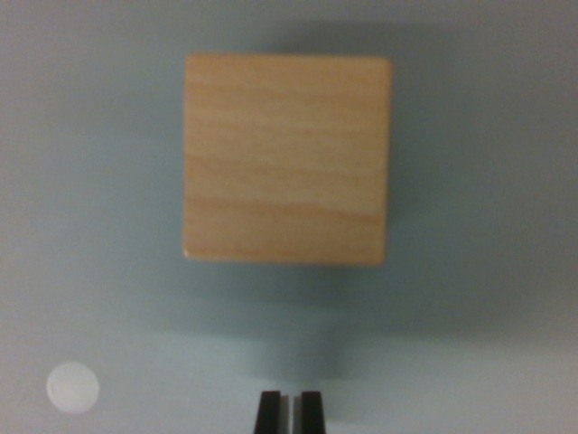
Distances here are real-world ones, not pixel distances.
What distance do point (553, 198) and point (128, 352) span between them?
132mm

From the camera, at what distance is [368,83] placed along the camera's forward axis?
0.12 metres

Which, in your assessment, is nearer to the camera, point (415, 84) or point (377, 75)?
point (377, 75)

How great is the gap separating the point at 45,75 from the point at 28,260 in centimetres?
5.4

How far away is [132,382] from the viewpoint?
16.7 cm

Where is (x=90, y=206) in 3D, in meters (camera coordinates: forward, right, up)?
(0.162, -0.059, 0.005)

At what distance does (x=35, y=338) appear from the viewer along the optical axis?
0.17m

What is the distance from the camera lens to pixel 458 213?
0.16 m

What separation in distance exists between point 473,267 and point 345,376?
5.0 cm

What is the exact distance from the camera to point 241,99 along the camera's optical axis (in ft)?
0.39

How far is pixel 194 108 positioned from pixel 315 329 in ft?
0.26

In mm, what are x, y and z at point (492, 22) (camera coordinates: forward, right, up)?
(156, 56, 56)

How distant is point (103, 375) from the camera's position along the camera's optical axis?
6.56 inches

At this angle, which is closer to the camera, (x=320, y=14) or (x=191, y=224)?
(x=191, y=224)

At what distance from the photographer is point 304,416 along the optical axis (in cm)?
13.0

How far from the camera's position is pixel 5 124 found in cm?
16.0

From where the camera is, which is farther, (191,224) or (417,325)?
(417,325)

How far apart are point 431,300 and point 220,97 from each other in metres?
0.09

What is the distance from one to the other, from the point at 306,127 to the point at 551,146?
8.2 centimetres

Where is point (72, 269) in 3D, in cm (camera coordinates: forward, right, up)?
(16.4, -6.5, -1.4)

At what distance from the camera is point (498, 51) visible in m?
0.16
